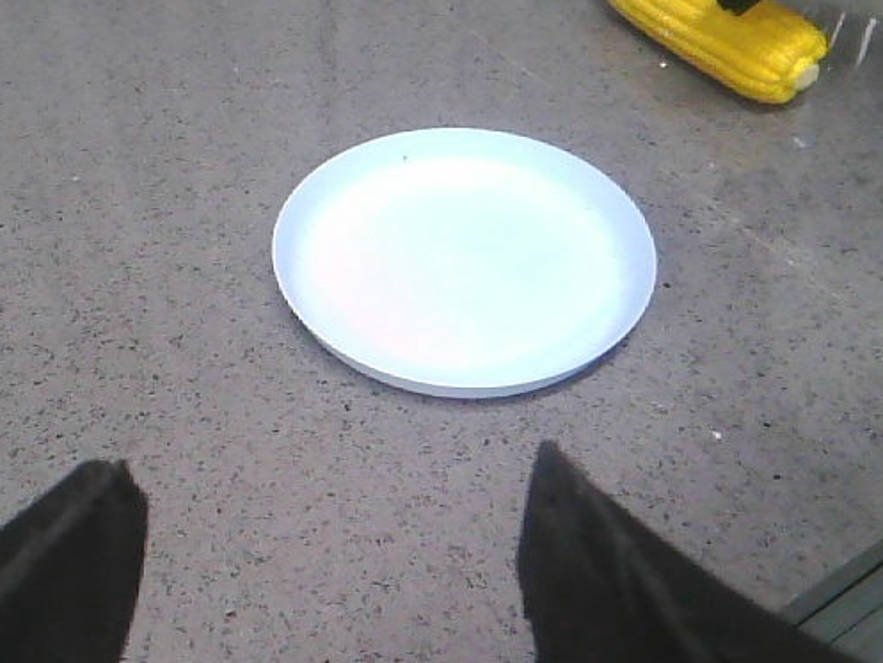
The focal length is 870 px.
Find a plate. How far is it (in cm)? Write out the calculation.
Location: (468, 263)
Edges: (274, 263), (654, 263)
Span in the image = 654 - 274 = 380 px
True span ≈ 18.0 cm
Distance from the camera = focal length · true span / span in the image = 870 · 18.0 / 380 = 41.2 cm
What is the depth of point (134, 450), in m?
0.370
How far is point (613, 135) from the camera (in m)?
0.510
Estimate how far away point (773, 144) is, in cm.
49.8
